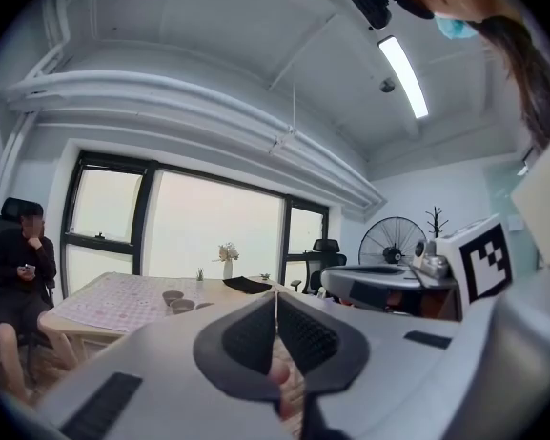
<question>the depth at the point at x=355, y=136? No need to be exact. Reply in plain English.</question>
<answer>The point at x=355, y=136 sits 2.6 m from the camera.</answer>
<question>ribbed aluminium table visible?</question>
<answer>No</answer>
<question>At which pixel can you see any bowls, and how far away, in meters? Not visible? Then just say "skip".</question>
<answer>x=182, y=304, 0.6 m</answer>
